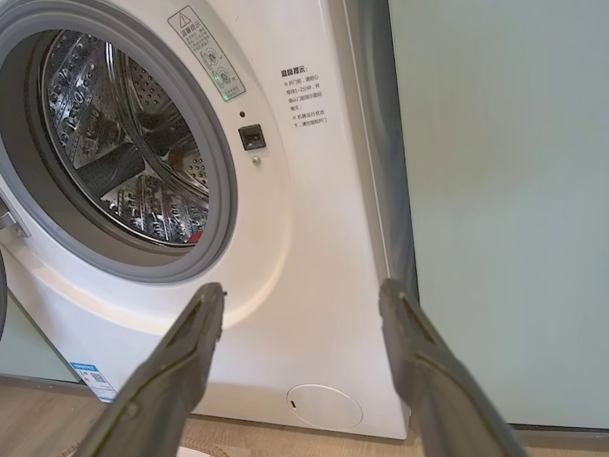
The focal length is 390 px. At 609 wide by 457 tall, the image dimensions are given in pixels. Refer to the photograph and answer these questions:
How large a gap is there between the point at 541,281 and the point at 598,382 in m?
0.159

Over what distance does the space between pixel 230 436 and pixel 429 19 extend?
663mm

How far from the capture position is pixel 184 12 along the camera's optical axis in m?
0.315

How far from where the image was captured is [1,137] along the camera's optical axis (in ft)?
1.486

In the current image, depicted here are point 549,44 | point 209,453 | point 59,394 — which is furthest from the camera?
point 59,394

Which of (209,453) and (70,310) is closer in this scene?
(209,453)

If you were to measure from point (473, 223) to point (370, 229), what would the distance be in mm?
91

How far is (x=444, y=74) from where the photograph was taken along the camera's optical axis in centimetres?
28.5

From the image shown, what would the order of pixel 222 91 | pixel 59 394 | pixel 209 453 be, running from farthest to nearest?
pixel 59 394, pixel 209 453, pixel 222 91

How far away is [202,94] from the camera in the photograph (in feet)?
1.167

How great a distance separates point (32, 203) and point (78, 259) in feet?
0.314

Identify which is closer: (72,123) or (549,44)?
(549,44)

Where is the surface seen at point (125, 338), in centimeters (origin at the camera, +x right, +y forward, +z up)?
(-27.8, 58.5, -17.1)

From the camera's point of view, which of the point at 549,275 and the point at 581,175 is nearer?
the point at 581,175

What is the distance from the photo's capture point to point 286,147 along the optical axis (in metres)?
0.340

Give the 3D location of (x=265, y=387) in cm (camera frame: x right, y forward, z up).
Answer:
(-5.8, 55.7, -23.4)

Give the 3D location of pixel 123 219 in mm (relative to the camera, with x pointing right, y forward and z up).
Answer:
(-282, 589, 14)

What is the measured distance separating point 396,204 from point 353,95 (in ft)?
0.373

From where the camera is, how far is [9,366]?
78.4 centimetres

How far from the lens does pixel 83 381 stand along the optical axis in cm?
74.8

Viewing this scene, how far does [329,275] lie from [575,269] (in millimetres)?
227

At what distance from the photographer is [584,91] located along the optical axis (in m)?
0.271

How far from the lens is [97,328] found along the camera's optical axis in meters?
0.594
